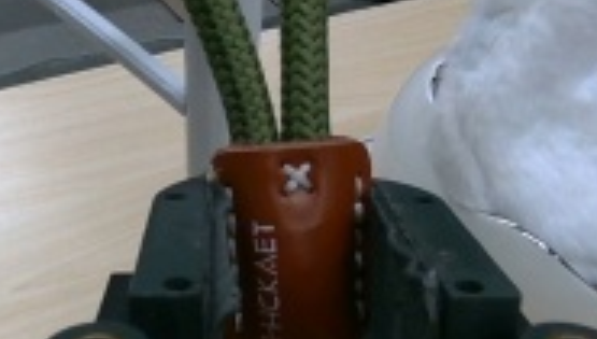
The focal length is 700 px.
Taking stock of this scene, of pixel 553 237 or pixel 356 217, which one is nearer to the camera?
pixel 356 217

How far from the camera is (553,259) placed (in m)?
0.237

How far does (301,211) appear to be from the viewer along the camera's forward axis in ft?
0.332

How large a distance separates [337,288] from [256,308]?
12 mm

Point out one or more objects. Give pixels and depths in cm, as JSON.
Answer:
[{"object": "thin white peg", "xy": [108, 43], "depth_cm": 18.9}]

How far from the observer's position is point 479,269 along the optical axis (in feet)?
0.269

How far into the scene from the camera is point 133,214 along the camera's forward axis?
349 mm

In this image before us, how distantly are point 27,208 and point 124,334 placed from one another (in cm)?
29.8

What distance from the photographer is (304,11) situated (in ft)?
0.344

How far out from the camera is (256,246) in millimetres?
101

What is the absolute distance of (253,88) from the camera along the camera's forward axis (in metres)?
0.107

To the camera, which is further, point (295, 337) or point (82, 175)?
point (82, 175)

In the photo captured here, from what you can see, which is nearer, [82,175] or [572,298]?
[572,298]

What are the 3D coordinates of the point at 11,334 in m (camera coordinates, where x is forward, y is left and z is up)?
(0.285, 0.122, -0.070)

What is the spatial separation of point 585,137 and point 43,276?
23.2cm

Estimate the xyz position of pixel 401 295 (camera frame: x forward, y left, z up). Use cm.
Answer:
(8.7, -1.3, -1.6)

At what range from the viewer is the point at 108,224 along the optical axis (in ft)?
1.121

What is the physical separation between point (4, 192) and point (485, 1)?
25.1cm
